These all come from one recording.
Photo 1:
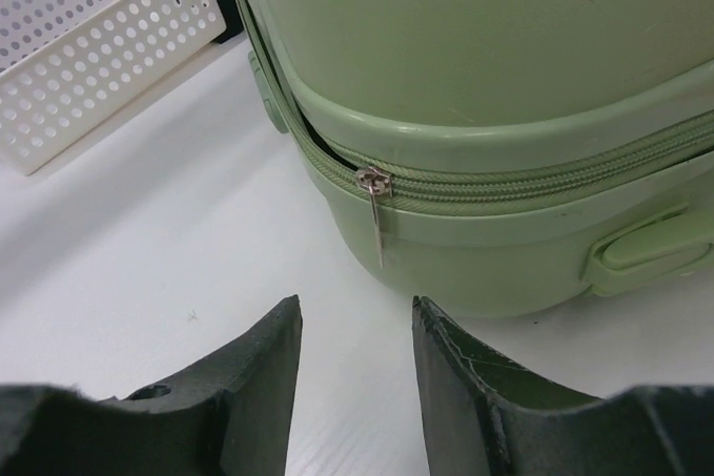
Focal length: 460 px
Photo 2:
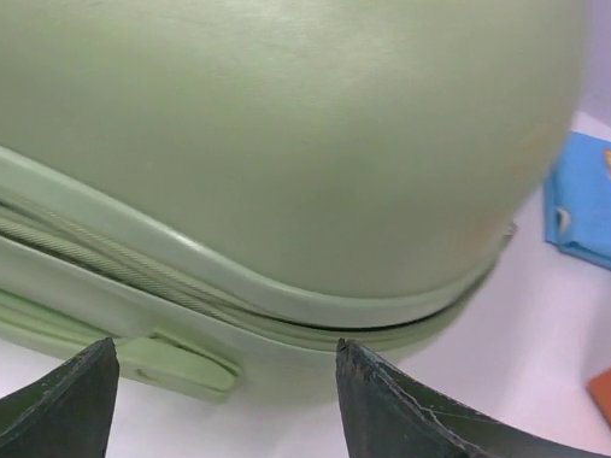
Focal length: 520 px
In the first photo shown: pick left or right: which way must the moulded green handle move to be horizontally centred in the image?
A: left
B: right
A

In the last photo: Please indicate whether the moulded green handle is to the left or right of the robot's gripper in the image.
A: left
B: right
A

